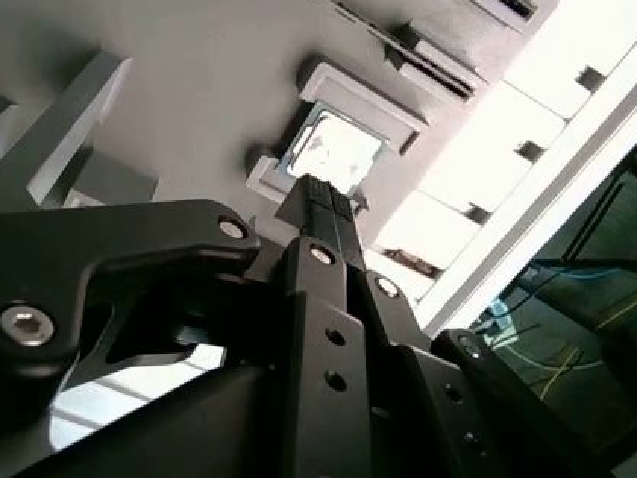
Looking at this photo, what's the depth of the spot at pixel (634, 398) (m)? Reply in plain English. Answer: Relative to the camera, the spot at pixel (634, 398) sits at a depth of 1.338 m.
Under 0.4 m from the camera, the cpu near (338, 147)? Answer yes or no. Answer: Yes
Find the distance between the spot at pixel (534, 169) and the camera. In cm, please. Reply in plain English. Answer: Along the camera's viewing axis, the spot at pixel (534, 169) is 30.3 cm out.
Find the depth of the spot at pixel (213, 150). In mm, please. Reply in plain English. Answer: In this image, the depth of the spot at pixel (213, 150) is roughly 276 mm.
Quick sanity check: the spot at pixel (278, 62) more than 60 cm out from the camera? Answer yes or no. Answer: No
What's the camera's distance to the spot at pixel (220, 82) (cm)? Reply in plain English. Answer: The range from the camera to the spot at pixel (220, 82) is 26.0 cm.
